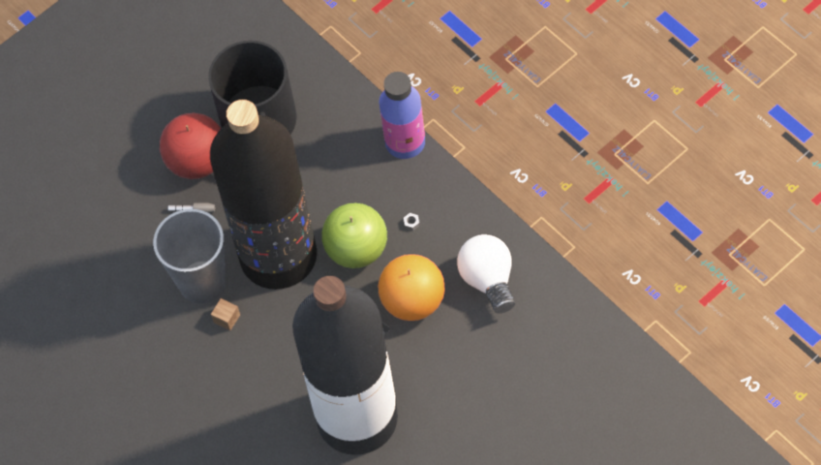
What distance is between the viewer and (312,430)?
2.424 metres

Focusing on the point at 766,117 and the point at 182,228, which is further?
the point at 766,117

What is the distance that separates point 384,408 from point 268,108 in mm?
387

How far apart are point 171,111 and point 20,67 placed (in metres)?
0.196

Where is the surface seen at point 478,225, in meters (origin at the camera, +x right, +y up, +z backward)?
(0.077, 0.008, -2.526)

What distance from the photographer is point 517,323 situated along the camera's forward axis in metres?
2.467

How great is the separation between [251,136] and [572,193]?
4.083 feet

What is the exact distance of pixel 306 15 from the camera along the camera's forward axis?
3.621 m

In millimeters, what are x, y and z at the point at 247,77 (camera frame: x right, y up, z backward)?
(-189, 179, -2605)

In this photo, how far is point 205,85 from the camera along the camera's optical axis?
263.5 centimetres

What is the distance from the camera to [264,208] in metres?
2.339

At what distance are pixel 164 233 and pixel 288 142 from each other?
0.714 feet

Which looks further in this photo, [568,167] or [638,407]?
[568,167]

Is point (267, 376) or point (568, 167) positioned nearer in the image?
point (267, 376)

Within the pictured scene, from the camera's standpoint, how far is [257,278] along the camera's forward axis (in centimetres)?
249.2

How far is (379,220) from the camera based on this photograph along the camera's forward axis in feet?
8.126

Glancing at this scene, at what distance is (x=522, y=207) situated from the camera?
343.3cm

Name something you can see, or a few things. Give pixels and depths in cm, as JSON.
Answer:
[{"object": "mug", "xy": [253, 81], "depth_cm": 261.5}, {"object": "plug", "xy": [198, 206], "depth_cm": 254.7}]
